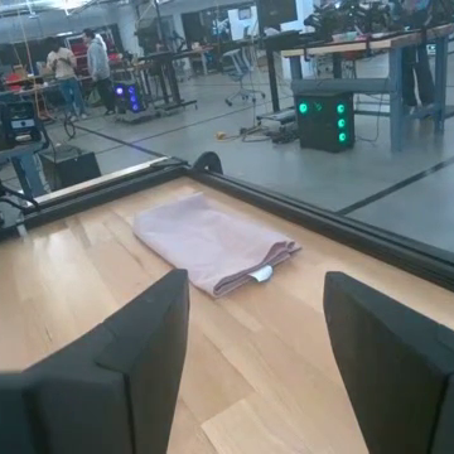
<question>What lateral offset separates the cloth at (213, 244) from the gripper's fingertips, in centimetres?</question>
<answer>left by 2.1 cm</answer>
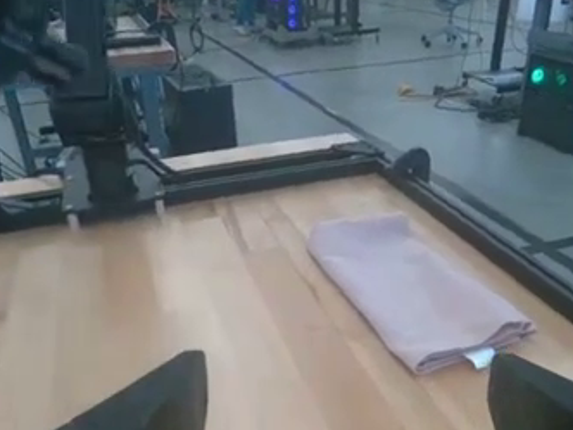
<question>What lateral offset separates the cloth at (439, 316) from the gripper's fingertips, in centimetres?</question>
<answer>right by 11.3 cm</answer>
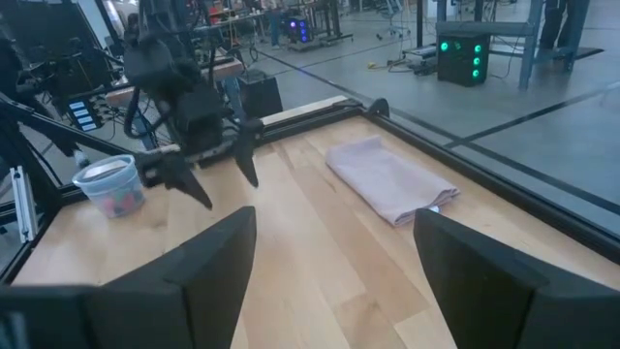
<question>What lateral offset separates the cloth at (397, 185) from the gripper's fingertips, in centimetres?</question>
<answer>right by 12.7 cm</answer>
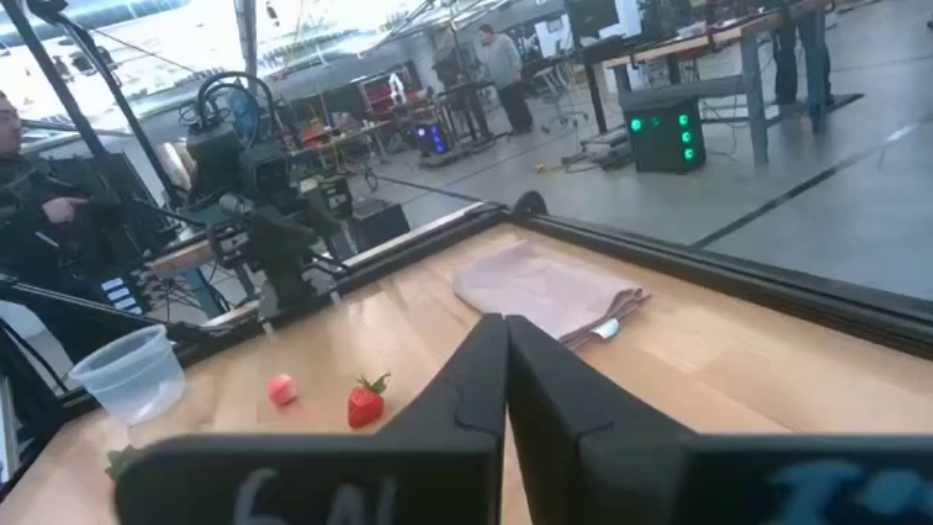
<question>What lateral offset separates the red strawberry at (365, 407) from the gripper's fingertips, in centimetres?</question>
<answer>left by 9.8 cm</answer>
